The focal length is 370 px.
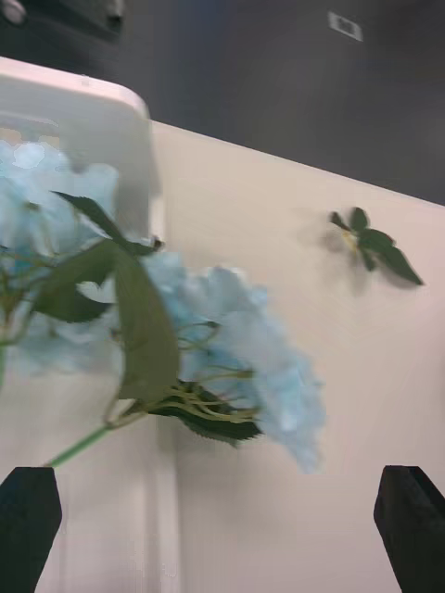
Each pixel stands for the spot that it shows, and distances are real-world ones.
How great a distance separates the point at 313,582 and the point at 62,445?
0.221 meters

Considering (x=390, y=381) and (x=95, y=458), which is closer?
(x=95, y=458)

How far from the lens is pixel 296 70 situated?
5.718 feet

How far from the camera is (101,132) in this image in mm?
249

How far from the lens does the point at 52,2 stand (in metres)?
1.347

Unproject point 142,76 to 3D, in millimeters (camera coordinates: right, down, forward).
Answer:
(-299, -847, 1381)

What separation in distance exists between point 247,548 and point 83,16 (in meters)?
1.772

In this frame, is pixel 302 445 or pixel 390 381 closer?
pixel 302 445

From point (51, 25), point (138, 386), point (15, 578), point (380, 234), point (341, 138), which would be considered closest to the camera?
point (15, 578)

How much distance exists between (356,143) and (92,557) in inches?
74.28

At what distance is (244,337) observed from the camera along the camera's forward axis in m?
0.234

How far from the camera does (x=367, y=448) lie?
0.338 meters

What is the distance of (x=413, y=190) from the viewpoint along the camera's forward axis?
176.3cm

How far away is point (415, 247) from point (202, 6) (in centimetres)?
177.1

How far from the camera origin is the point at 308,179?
0.439 metres

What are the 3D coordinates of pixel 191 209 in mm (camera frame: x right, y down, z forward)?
(-29, -87, 364)

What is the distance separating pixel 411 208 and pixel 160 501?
466mm

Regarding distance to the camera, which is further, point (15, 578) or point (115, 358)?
point (115, 358)

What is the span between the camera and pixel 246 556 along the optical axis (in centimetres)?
27.1

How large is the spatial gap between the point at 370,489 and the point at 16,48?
1597mm

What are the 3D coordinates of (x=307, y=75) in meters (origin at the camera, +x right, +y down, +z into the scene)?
(0.425, -1.083, 1.759)

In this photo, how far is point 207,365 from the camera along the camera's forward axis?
24.6 centimetres

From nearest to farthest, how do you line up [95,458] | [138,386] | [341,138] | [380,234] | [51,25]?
[138,386] < [95,458] < [380,234] < [51,25] < [341,138]
